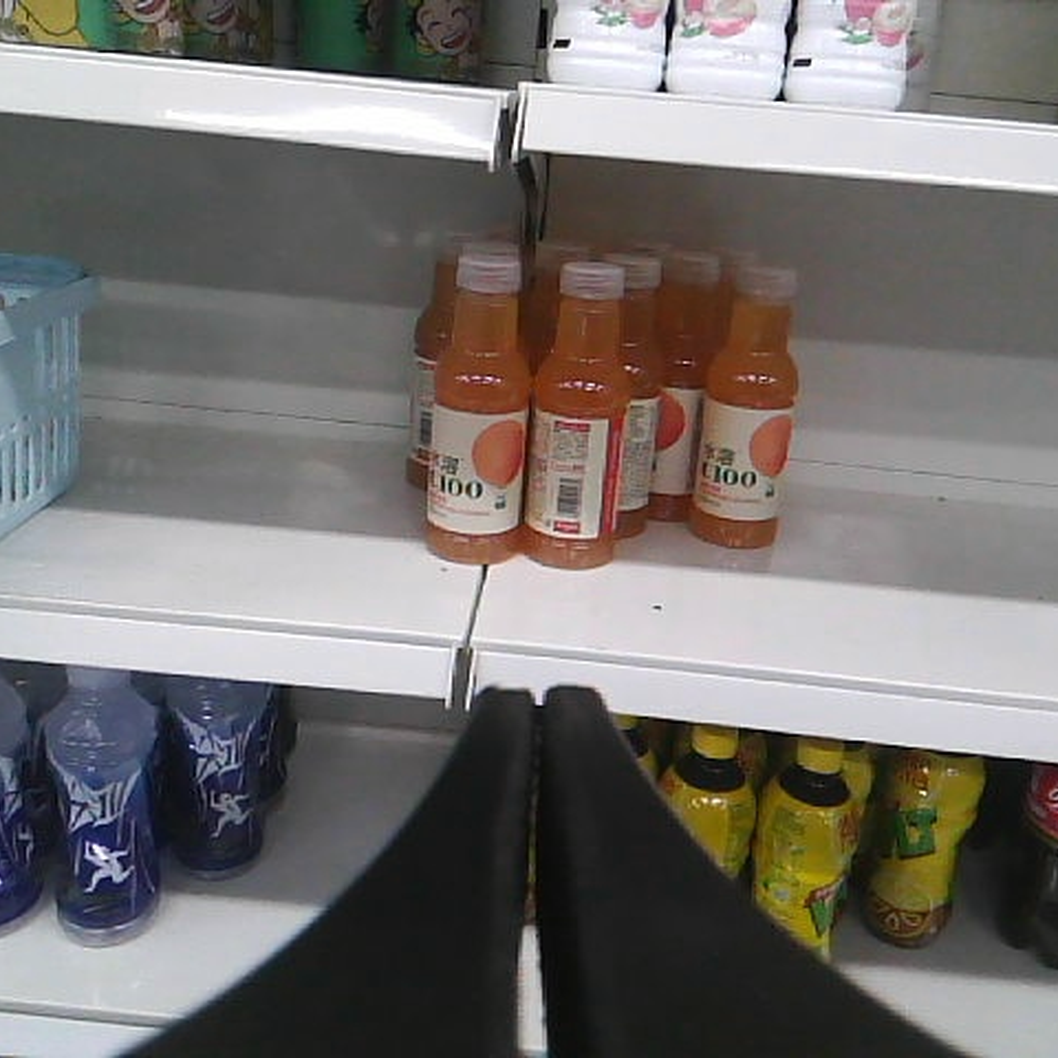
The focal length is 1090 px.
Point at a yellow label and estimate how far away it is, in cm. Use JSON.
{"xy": [803, 843], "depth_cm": 72.6}
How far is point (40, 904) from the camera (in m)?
0.810
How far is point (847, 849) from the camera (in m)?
0.737
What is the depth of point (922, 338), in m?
0.894
